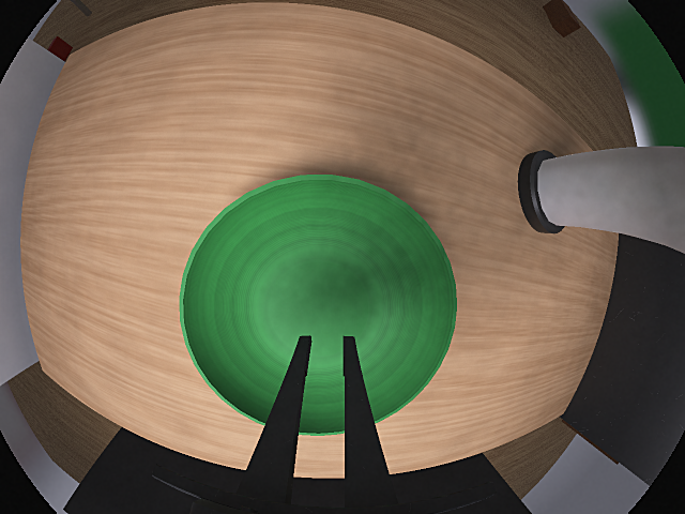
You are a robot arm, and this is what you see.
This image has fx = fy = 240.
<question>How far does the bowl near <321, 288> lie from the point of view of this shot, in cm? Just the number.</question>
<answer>16.7</answer>
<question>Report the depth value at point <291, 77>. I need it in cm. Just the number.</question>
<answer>14.9</answer>
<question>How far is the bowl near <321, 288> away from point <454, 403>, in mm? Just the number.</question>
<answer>197</answer>
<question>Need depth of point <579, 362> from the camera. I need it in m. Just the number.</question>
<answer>0.255</answer>
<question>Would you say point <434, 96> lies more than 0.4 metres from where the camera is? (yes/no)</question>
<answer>no</answer>
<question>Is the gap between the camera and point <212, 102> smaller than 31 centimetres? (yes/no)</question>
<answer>yes</answer>
